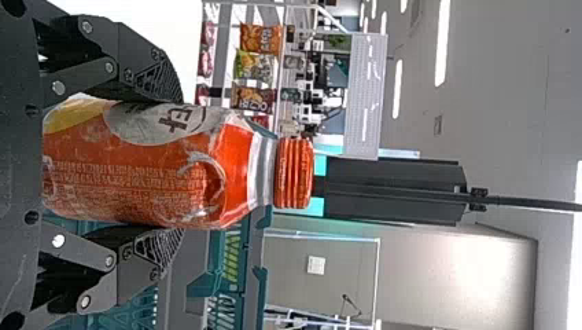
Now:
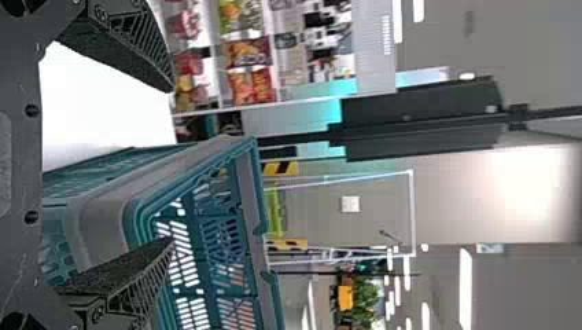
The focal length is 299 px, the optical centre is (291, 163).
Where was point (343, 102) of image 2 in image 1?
[329, 159]
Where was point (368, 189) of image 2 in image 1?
[335, 253]
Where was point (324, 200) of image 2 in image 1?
[292, 256]
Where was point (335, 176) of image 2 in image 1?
[307, 233]
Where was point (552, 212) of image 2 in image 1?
[503, 304]
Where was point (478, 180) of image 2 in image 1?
[439, 261]
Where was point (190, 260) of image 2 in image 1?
hidden
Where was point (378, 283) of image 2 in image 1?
out of view
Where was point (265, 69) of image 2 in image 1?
[265, 116]
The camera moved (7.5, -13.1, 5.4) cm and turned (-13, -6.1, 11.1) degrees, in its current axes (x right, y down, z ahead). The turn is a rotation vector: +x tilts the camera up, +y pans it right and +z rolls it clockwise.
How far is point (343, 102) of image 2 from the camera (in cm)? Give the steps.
Same point in image 1: (329, 159)
Lens distortion: small
Corrected for the turn = (329, 159) rotated by (13, 6.1, -11.1) degrees = (355, 78)
Shift in y = 78 − 102 = -24 px
Pixels from centre = 78 − 163 = -85 px
Depth = (focal length × move down − pixels from centre × move ahead) ÷ shift = (299 × (-13.1) − (-85) × 5.4) ÷ (-24) = (-3916.9 − (-459)) ÷ (-24) = -3457.9 ÷ (-24) = 144.1 cm
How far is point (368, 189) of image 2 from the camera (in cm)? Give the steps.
Same point in image 1: (335, 253)
Lens distortion: small
Corrected for the turn = (335, 253) rotated by (13, 6.1, -11.1) degrees = (376, 171)
Shift in y = 171 − 189 = -18 px
Pixels from centre = 171 − 163 = 8 px
Depth = (focal length × move down − pixels from centre × move ahead) ÷ shift = (299 × (-13.1) − 8 × 5.4) ÷ (-18) = (-3916.9 − 43.2) ÷ (-18) = -3960.1 ÷ (-18) = 220.0 cm
